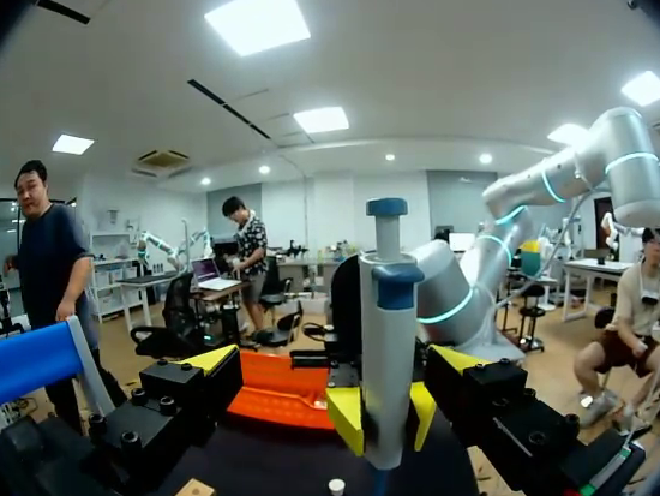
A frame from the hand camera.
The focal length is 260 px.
Query: What depth does the camera see point <342, 154> at in centimetres? Number only.
Result: 406
Query: From this vantage point, how far off is point <327, 39> in centimetres? Number only.
Result: 145
Query: Can you see the pipette? True or false?
Result: true
